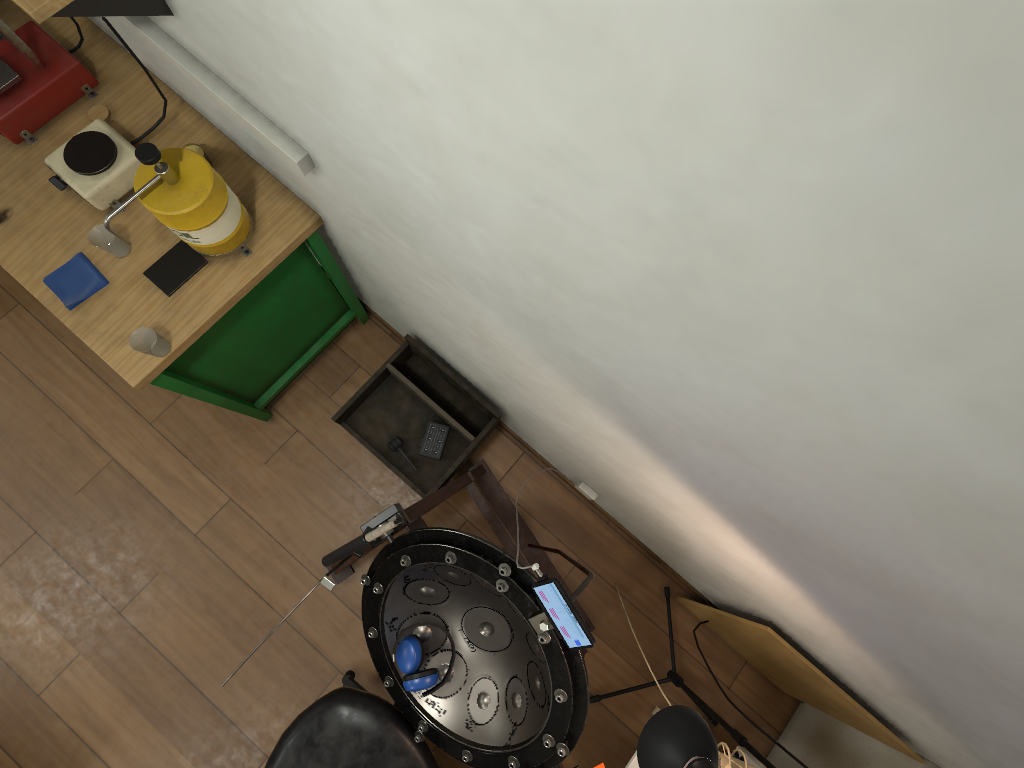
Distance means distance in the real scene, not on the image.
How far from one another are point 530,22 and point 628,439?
2.757 ft

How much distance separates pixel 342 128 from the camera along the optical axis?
828 millimetres

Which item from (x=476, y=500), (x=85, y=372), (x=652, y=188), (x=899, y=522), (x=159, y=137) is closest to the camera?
(x=652, y=188)

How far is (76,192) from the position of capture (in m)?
1.331

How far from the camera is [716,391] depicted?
2.141 ft

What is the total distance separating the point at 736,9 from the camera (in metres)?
0.287

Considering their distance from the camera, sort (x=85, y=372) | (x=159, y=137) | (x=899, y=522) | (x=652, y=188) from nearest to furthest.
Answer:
(x=652, y=188)
(x=899, y=522)
(x=159, y=137)
(x=85, y=372)

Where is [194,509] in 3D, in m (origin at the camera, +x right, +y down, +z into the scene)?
(-1.308, 0.517, 2.055)

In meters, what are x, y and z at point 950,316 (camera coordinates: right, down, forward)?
(0.302, -0.047, 0.344)

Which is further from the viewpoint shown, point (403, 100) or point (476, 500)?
point (476, 500)

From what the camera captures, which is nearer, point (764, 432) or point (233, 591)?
point (764, 432)

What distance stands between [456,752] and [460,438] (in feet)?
3.334

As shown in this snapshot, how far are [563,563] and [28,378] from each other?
2396 mm

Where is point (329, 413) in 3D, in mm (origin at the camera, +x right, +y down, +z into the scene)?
(-797, 129, 2178)

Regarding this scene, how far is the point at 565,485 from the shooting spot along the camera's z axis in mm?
2196

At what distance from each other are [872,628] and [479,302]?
3.283 ft

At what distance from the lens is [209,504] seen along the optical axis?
2063 millimetres

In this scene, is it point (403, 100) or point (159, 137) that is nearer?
point (403, 100)

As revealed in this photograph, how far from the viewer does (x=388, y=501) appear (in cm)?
212.2

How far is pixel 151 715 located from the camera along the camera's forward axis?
189.4 centimetres

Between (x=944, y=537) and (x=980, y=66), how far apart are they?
52.3 centimetres

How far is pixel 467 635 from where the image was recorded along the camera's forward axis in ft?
4.779

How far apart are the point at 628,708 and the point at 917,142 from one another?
2295 mm
